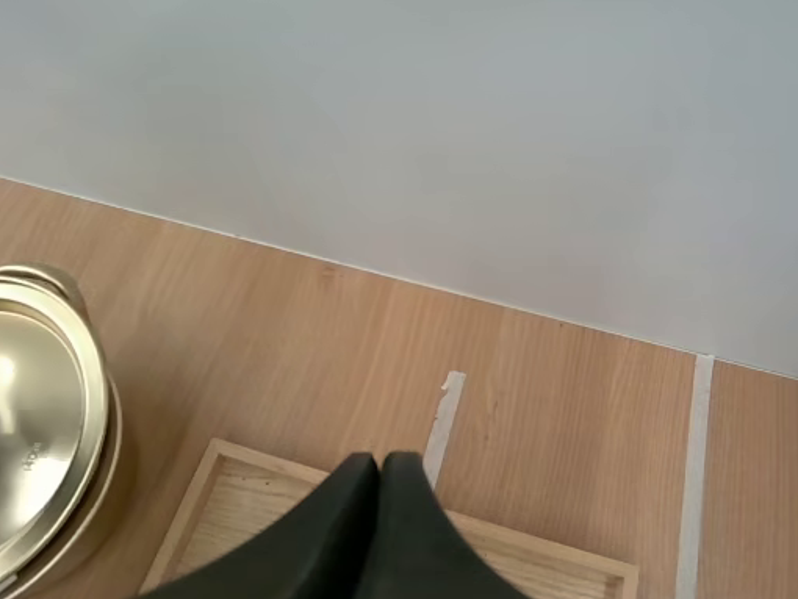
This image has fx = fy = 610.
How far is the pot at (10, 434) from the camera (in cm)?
31.9
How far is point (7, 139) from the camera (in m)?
0.420
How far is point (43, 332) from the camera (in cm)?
33.8
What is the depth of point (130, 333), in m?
0.418
